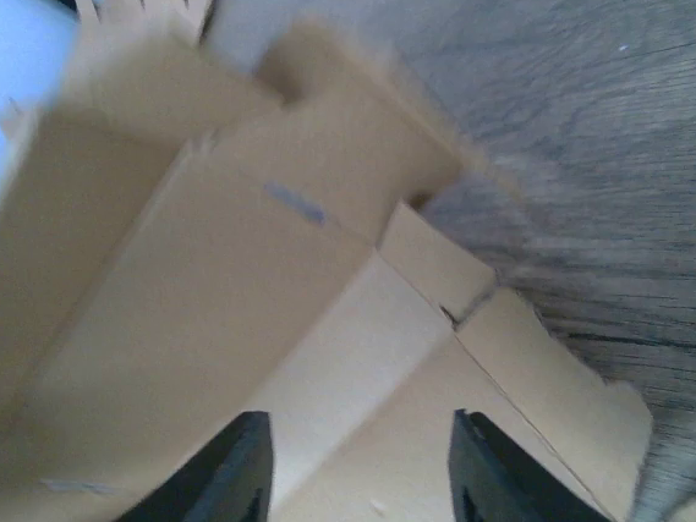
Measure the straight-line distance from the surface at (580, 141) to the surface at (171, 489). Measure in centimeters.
19.0
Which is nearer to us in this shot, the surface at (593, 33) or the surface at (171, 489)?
surface at (171, 489)
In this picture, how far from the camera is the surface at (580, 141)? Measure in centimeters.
19.1
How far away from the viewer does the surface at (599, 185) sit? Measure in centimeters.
18.1
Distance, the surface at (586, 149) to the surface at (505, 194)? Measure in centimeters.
3.5
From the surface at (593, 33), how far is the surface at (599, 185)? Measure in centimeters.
7.0
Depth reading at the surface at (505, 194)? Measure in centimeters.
20.5
